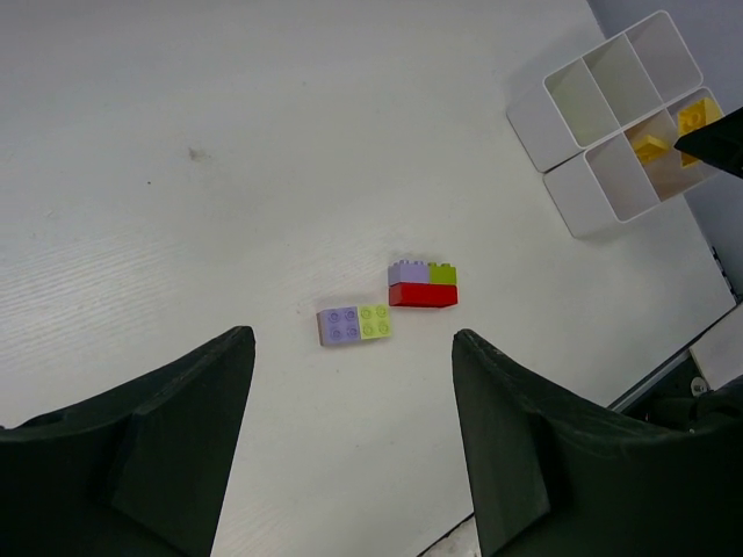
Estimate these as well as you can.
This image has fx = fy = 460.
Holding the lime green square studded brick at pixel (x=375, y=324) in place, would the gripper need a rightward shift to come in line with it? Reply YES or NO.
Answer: YES
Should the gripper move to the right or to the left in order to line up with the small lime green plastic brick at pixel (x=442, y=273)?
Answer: right
